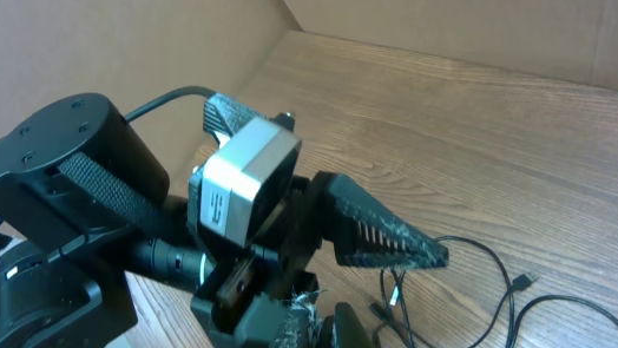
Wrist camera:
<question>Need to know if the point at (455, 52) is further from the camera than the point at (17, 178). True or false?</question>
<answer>true</answer>
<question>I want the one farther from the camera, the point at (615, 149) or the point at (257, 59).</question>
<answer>point at (257, 59)</answer>
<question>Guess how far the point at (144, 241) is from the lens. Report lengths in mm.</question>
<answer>233</answer>
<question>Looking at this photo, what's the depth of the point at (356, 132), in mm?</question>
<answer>749</answer>
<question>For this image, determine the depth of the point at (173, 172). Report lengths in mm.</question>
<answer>973</answer>
